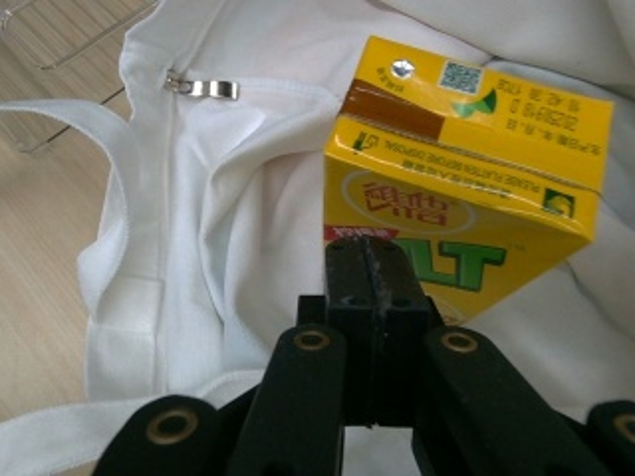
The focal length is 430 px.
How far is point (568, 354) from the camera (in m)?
0.178
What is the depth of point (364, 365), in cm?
7.6
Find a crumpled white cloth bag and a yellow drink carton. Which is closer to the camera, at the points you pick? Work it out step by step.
Crumpled white cloth bag: at (225, 229), depth ≈ 17.9 cm
Yellow drink carton: at (473, 189), depth ≈ 9.9 cm
Comparison: 9.9 < 17.9
Closer: yellow drink carton
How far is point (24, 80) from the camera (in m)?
0.249
